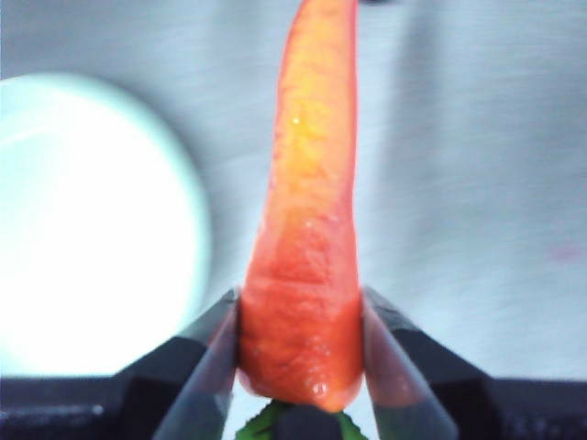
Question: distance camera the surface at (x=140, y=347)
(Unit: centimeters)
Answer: Close to 24.8 centimeters.

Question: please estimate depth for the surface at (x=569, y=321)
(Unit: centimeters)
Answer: 22.0 centimeters.

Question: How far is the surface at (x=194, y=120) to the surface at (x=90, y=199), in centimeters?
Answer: I get 8.1 centimeters.

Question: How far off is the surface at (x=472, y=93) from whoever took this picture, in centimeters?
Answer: 23.2 centimeters or so.

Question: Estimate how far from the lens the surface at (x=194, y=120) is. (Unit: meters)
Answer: Close to 0.254 meters.

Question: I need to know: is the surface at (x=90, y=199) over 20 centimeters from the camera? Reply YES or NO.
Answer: YES

